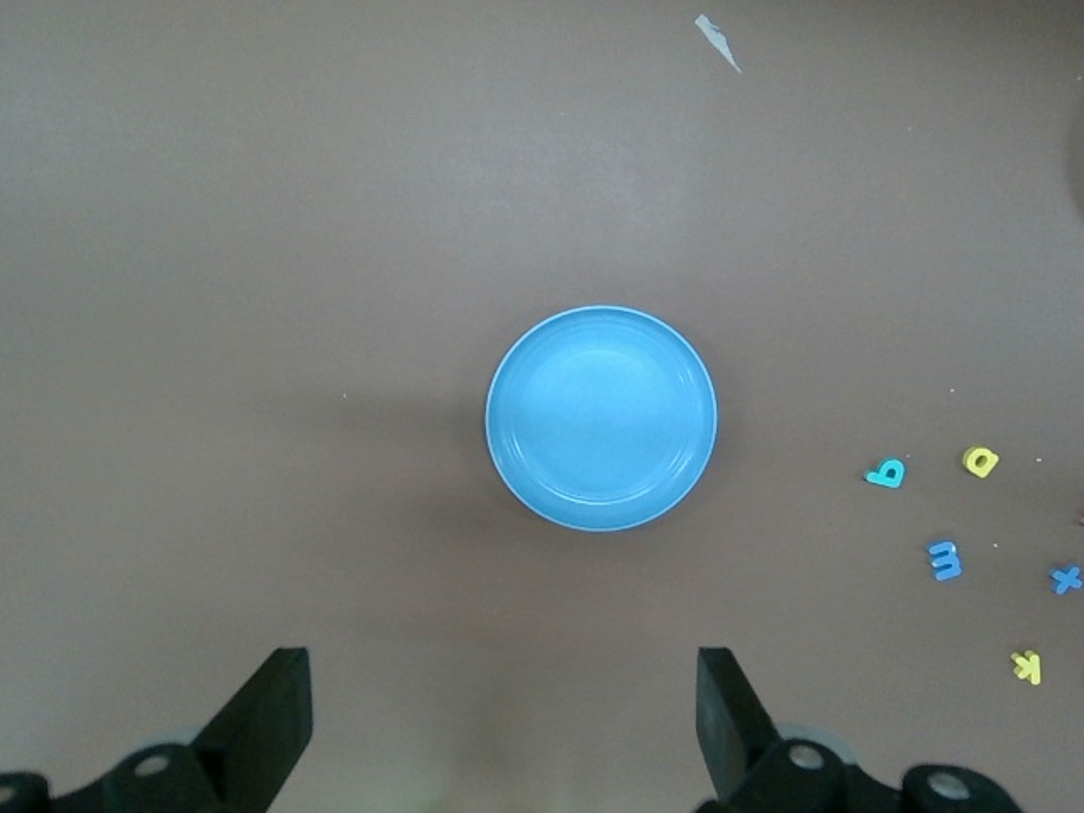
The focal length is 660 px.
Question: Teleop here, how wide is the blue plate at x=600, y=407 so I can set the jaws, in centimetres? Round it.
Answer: Just about 20 centimetres.

